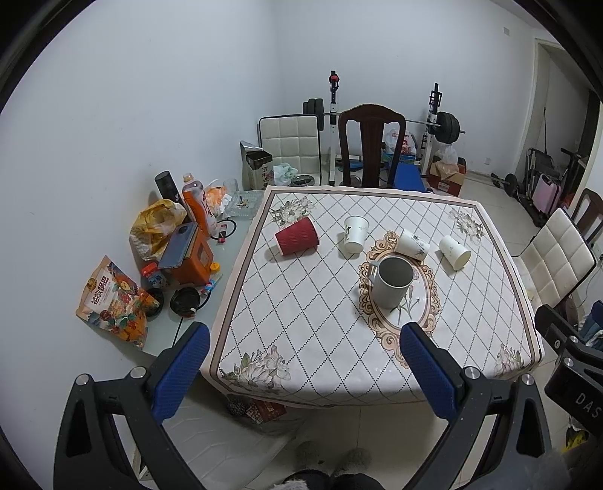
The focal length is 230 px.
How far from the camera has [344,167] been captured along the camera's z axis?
1355mm

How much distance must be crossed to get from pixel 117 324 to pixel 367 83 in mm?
2512

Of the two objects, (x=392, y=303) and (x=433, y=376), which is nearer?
(x=433, y=376)

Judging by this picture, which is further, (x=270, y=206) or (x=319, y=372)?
(x=270, y=206)

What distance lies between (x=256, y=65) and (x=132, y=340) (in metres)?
1.666

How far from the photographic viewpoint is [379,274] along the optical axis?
489mm

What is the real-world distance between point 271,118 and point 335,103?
2.723 feet

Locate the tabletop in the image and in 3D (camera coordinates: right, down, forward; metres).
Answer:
(263,339), at (-0.087, 0.184, 0.485)

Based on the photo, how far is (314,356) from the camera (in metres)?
0.452

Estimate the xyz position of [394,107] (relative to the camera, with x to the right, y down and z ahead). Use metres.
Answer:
(0.929, -1.515, 1.889)

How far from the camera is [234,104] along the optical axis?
3.295ft

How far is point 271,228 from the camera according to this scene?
724 millimetres

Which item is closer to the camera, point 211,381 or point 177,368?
point 177,368

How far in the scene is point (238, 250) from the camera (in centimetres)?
67.6

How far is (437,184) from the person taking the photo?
2.017m

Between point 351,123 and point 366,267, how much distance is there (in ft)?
6.899

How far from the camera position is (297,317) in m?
0.517

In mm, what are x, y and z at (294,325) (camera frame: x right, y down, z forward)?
(-19, 155, 503)
